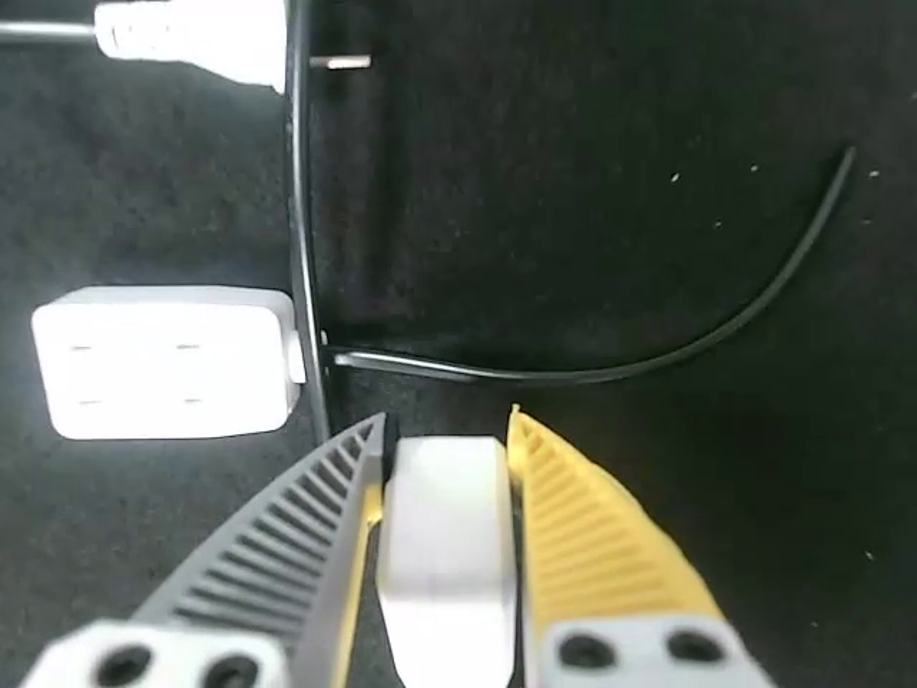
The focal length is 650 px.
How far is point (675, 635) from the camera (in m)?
0.08
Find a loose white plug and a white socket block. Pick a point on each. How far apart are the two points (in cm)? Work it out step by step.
Loose white plug: at (202, 35), depth ≈ 12.5 cm
White socket block: at (165, 363), depth ≈ 13.5 cm
Difference across the image ≈ 6.4 cm
Depth difference = 13.5 - 12.5 = 1.0 cm
Straight-line distance = √(difference across the image² + depth difference²) = √(6.4² + 1.0²) = 6.5 cm
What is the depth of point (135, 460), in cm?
16.1
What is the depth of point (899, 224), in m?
0.14
